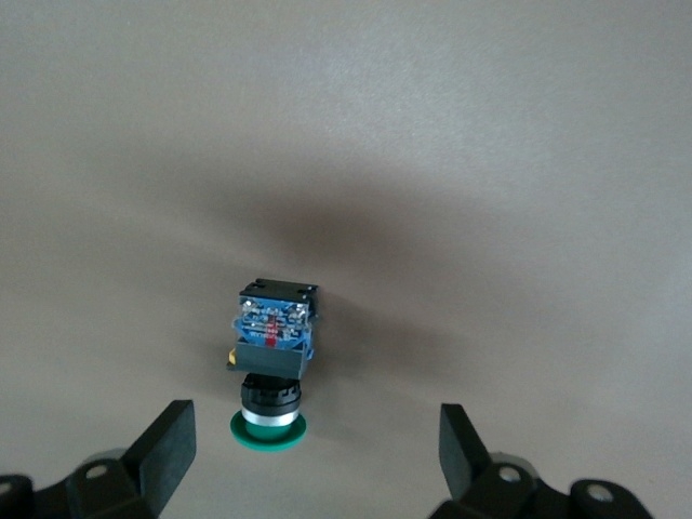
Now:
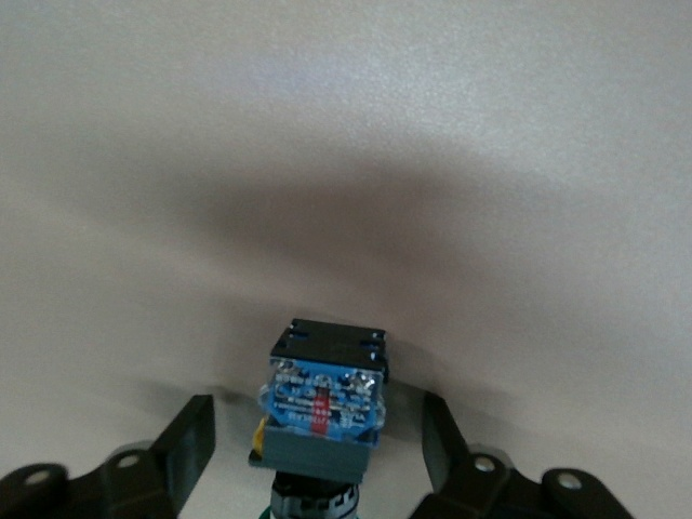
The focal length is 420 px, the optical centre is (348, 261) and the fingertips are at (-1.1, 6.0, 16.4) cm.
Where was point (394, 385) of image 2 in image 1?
[325, 322]
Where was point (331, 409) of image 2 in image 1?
[277, 329]
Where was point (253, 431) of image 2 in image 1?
[230, 350]
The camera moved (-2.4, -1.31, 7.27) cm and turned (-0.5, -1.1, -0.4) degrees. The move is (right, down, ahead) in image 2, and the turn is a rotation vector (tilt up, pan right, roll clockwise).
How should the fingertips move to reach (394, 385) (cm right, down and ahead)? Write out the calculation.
In image 1: (325, 322)
Lens distortion: small
With the camera's turn undone = (325, 322) rotated by (0.5, 1.1, 0.4) degrees = (333, 318)
Parallax in y = 318 − 385 = -67 px
Pixels from centre = 318 − 261 = 57 px
Depth = (focal length × move down − pixels from centre × move ahead) / parallax = (420 × (-1.31) − 57 × 7.27) / (-67) = (-550.2 − 414.39) / (-67) = -964.59 / (-67) = 14.4 cm
Right of the camera = (x − centre x) × depth / focal length = (394 − 348) × 14.4 / 420 = 1.6 cm
Down from the camera = (y − centre y) × depth / focal length = (385 − 261) × 14.4 / 420 = 4.3 cm
Offset = (right, down, depth) − fingertips = (1.6, 4.3, 14.4) − (-1.1, 6.0, 16.4) = (2.7, -1.7, -2.0) cm
Between the fingers? no
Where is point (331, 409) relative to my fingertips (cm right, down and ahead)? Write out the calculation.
In image 1: (277, 329)
Lens distortion: small
With the camera's turn undone = (277, 329) rotated by (0.5, 1.1, 0.4) degrees = (285, 325)
Parallax in y = 325 − 409 = -84 px
Pixels from centre = 325 − 261 = 64 px
Depth = (focal length × move down − pixels from centre × move ahead) / parallax = (420 × (-1.31) − 64 × 7.27) / (-84) = (-550.2 − 465.28) / (-84) = -1015.48 / (-84) = 12.1 cm
Right of the camera = (x − centre x) × depth / focal length = (331 − 348) × 12.1 / 420 = -0.5 cm
Down from the camera = (y − centre y) × depth / focal length = (409 − 261) × 12.1 / 420 = 4.3 cm
Offset = (right, down, depth) − fingertips = (-0.5, 4.3, 12.1) − (-1.1, 6.0, 16.4) = (0.6, -1.7, -4.3) cm
Between the fingers? no
